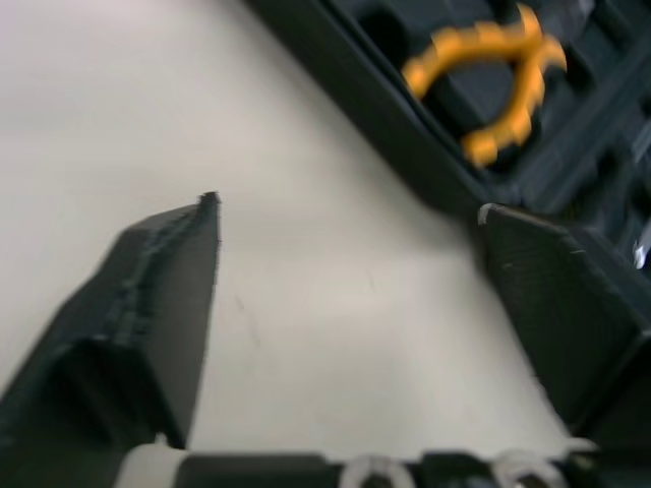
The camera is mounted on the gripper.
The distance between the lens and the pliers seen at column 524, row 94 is 16 centimeters.
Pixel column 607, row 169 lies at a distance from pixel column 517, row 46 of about 6 centimeters.
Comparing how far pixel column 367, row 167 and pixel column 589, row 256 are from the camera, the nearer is pixel column 589, row 256.
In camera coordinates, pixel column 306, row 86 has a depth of 15 centimeters.
